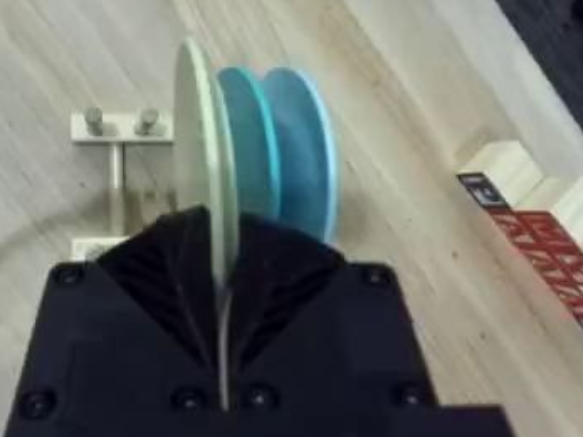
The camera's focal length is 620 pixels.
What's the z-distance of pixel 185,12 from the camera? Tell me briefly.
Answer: Maybe 35.0cm.
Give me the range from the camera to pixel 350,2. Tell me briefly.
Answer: Depth: 38.0cm.
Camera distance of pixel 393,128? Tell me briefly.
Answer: The depth is 38.9cm.
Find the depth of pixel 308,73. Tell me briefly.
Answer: Depth: 37.3cm.
